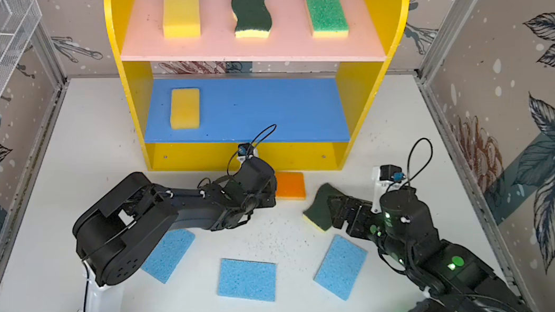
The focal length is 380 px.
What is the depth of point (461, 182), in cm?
100.5
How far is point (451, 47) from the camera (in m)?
1.149
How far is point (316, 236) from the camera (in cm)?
89.8
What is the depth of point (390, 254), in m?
0.639
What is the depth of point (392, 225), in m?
0.604
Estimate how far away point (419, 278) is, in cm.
56.6
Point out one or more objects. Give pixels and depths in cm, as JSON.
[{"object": "yellow orange-tinted sponge", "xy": [184, 102], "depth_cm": 94.6}]
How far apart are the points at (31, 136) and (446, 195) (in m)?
1.158
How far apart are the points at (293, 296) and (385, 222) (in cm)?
31.1
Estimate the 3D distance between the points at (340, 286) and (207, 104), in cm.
50.7
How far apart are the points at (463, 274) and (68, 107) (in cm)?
105.0
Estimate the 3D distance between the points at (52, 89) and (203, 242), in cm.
74.4
